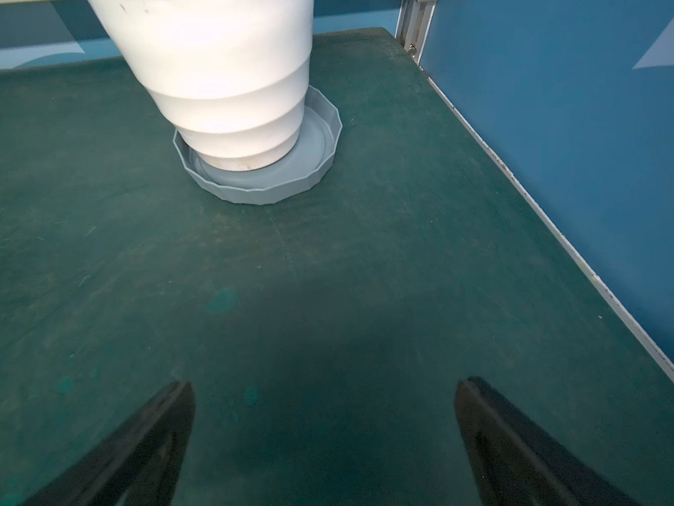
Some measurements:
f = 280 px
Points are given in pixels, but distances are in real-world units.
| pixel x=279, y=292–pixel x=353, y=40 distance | 359 millimeters |
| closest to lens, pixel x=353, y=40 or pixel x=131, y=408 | Pixel x=131, y=408 |
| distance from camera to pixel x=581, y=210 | 275 millimeters |
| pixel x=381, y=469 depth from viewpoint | 143 millimeters |
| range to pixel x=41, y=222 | 195 millimeters |
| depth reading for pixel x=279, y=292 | 187 millimeters |
